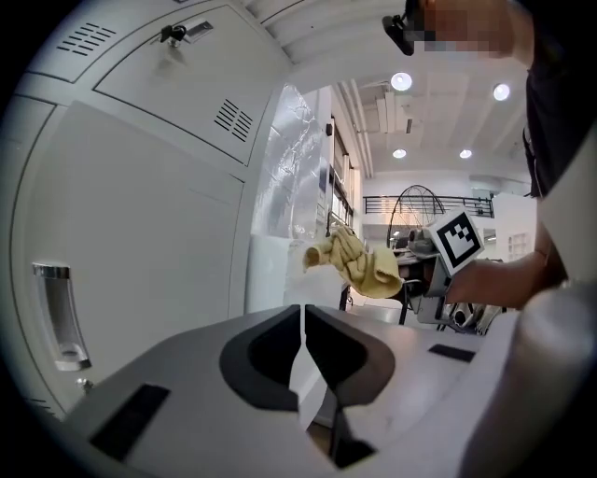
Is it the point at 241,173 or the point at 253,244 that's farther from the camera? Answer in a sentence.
The more distant is the point at 253,244.
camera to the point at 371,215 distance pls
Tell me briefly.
Looks like 5.38 m.
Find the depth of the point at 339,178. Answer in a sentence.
That's 3.18 m.
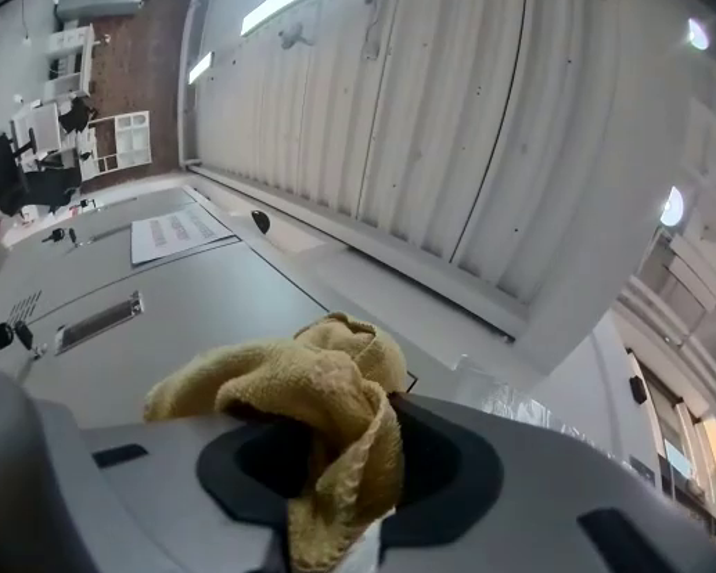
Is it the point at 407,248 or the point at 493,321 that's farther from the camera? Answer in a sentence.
The more distant is the point at 407,248.
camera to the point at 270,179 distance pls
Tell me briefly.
Looks like 1.99 m.
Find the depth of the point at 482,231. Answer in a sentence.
That's 1.00 m.
